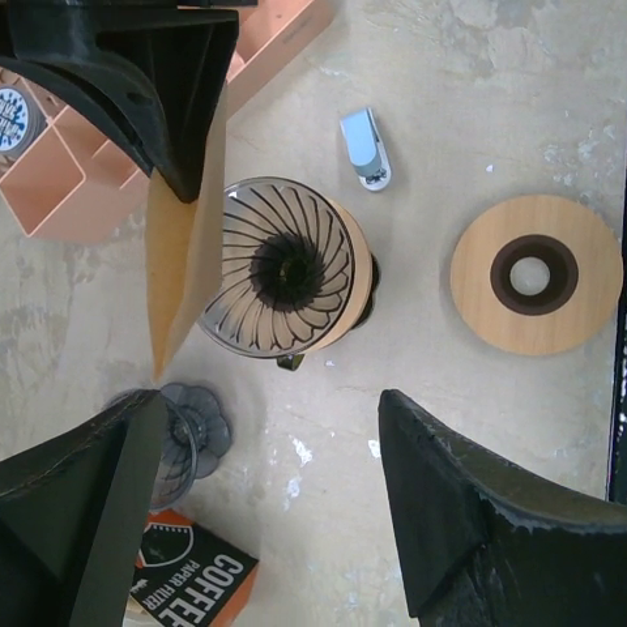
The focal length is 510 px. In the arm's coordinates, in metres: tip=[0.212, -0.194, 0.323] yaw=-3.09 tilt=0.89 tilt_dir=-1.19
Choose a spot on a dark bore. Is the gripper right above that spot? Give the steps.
Dark bore: pixel (540, 247)
Going straight down, the gripper lands at: (414, 346)
Error right in the picture ≈ 0.096 m
Error up in the picture ≈ 0.078 m
Picture right, in the arm's axes = (cos(yaw), sin(yaw)) = (cos(-3.09), sin(-3.09)) = (-0.999, -0.052)
Picture up, in the arm's axes = (-sin(yaw), cos(yaw)) = (0.052, -0.999)
Move = error right × picture right + error up × picture up = 0.096 × (-0.999, -0.052) + 0.078 × (0.052, -0.999) = (-0.092, -0.083) m
Target = tip + move = (0.212, -0.194) + (-0.092, -0.083) = (0.120, -0.277) m
Length of the move = √((-0.092)² + (-0.083)²) = 0.124 m
Lined up (within 0.02 m)? 0.124 ≥ 0.02, so no
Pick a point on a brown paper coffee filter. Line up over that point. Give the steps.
Brown paper coffee filter: pixel (182, 241)
Going straight down, the gripper lands at: (414, 346)
Error right in the picture ≈ -0.061 m
Error up in the picture ≈ 0.057 m
Picture right, in the arm's axes = (cos(yaw), sin(yaw)) = (cos(-3.09), sin(-3.09)) = (-0.999, -0.052)
Picture up, in the arm's axes = (-sin(yaw), cos(yaw)) = (0.052, -0.999)
Move = error right × picture right + error up × picture up = -0.061 × (-0.999, -0.052) + 0.057 × (0.052, -0.999) = (0.064, -0.054) m
Target = tip + move = (0.212, -0.194) + (0.064, -0.054) = (0.276, -0.248) m
Length of the move = √(0.064² + (-0.054)²) = 0.084 m
Already lined up (within 0.02 m)? 0.084 ≥ 0.02, so no
